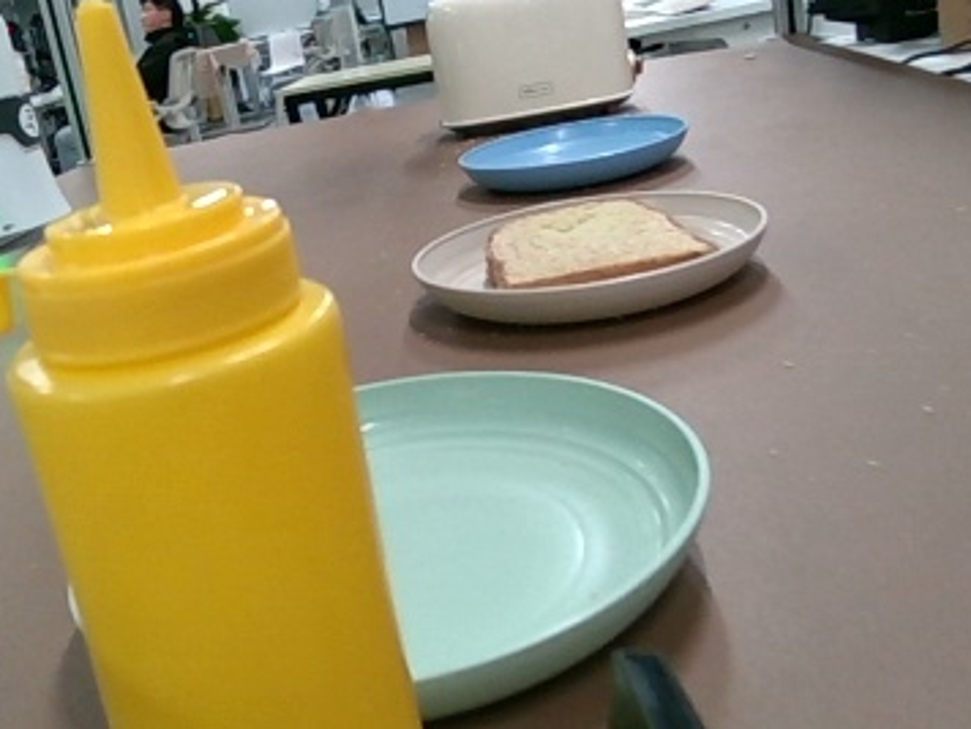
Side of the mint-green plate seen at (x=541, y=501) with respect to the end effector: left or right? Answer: Right, judging by the image.
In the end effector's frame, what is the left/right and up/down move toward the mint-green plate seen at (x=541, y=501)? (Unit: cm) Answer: It's 6.6 cm to the right and 3.3 cm down in the gripper's frame.
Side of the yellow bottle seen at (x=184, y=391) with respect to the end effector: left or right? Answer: Left, judging by the image.
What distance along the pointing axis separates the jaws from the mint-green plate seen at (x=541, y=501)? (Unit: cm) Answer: Close to 18.8 cm.
